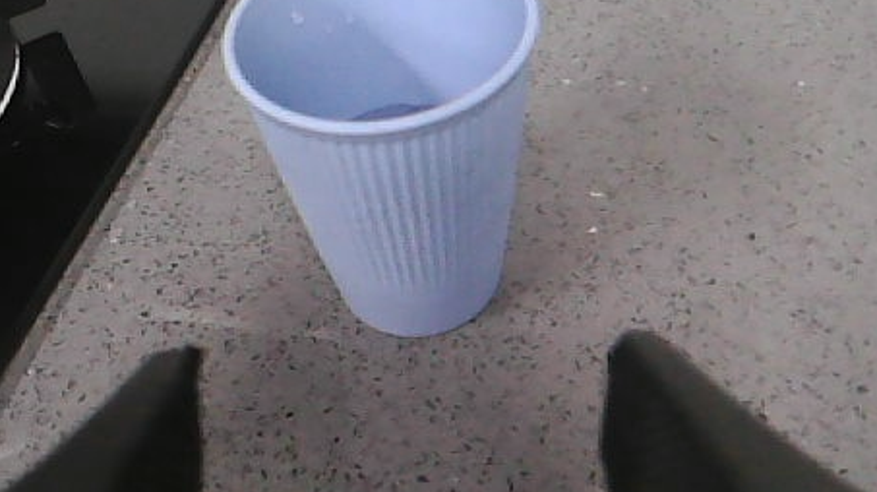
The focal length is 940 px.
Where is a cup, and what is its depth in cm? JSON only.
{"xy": [380, 51], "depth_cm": 28.5}
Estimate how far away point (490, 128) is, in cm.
23.4
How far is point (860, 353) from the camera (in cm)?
28.2
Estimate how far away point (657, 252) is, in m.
0.315
